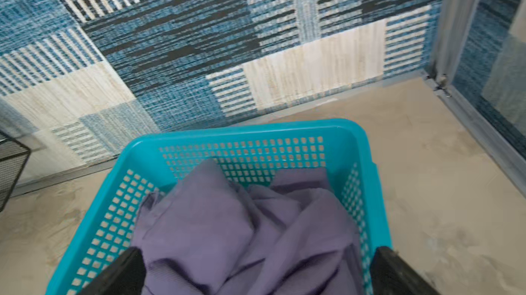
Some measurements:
1. Would the fingertips move past the basket @ x=251, y=151 with the gripper advancing 0.2 metres?
[1] No
[2] Yes
1
2. Would the fingertips stop short of being level with the cloth @ x=253, y=255 if the gripper moved 0.06 metres the way it points?
[1] Yes
[2] No
1
3. Relative to where the cloth @ x=253, y=255 is in the frame, is the basket @ x=251, y=151 up or down?
[1] down
[2] up
2
